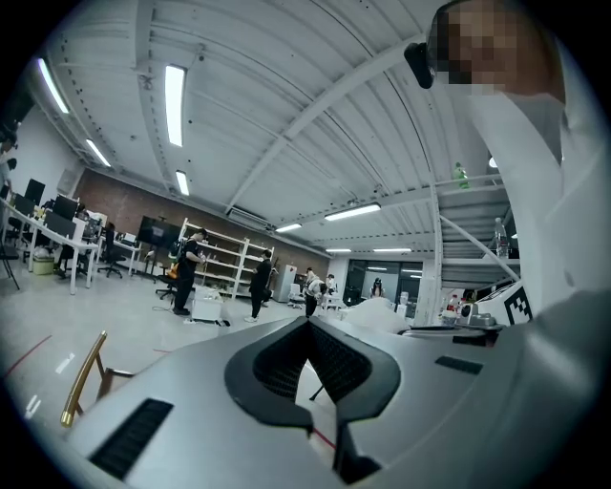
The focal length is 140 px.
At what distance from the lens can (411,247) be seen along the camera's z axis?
4039 mm

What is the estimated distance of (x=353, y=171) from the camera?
6.680ft

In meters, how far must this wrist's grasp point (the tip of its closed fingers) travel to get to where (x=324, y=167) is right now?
2.417

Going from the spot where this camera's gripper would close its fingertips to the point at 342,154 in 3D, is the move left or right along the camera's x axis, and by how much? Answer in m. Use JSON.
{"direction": "right", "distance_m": 0.514}

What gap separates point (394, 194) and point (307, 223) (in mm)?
2326

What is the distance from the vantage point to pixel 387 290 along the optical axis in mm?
4892

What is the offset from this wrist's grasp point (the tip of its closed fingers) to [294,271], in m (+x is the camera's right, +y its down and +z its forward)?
(-0.405, 0.908, 5.596)

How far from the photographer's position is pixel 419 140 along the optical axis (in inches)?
46.76

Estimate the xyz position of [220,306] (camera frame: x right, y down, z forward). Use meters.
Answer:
(-1.478, 1.025, 2.230)

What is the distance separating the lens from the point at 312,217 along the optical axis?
388.0 centimetres

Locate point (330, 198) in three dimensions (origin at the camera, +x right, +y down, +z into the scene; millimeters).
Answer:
(554, -1045, 2933)

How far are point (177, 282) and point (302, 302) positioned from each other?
13.611ft

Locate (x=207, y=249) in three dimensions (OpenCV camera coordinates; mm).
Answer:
(-3080, 66, 4114)

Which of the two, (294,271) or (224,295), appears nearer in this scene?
(224,295)

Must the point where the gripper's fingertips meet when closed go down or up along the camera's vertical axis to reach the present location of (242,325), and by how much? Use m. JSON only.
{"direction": "down", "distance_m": 1.455}

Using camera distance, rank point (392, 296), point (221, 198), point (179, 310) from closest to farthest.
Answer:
point (179, 310) → point (221, 198) → point (392, 296)

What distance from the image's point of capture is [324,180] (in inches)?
95.66

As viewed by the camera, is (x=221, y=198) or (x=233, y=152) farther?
(x=221, y=198)

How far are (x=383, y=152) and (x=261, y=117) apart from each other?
160.3 centimetres

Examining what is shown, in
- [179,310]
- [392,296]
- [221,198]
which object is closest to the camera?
[179,310]

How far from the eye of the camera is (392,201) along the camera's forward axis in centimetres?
224.1

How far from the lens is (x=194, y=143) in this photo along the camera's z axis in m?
1.798

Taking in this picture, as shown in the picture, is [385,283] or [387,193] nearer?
[387,193]

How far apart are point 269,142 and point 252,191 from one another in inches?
63.41

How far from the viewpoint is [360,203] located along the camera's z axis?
109.27 inches

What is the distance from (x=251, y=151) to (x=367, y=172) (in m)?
1.840

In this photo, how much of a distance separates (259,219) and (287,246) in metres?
1.869
